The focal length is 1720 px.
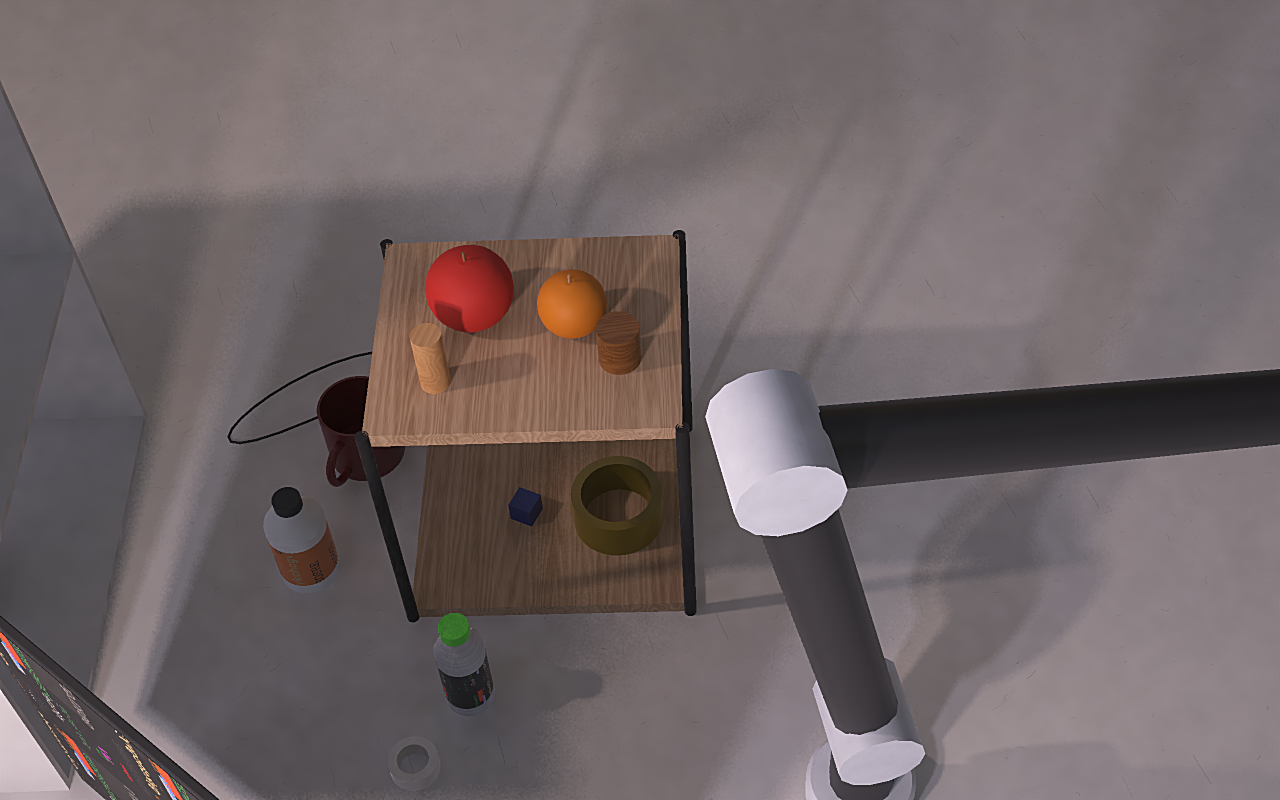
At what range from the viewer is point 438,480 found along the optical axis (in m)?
1.911

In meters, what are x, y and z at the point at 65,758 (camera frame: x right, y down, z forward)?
(-0.578, 0.361, 1.727)

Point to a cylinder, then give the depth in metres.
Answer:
[430,358], 1.560 metres

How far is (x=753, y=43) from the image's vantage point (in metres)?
2.373

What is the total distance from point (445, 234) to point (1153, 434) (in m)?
1.105

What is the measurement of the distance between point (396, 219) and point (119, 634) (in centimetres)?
65.1

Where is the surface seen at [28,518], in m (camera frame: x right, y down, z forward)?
(-0.683, 0.132, 1.915)

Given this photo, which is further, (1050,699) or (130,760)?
(1050,699)

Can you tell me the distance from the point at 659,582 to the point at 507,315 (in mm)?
350

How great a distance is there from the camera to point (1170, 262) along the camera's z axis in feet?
6.838

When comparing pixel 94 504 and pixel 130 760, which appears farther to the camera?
pixel 94 504

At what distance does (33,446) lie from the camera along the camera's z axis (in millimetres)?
1979

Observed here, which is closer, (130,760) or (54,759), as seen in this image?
(130,760)

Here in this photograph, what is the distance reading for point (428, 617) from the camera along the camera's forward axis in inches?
71.64

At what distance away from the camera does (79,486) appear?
6.365 ft

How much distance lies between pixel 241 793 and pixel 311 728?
0.093 metres

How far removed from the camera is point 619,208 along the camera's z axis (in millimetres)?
2185

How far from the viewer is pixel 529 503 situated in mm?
1854
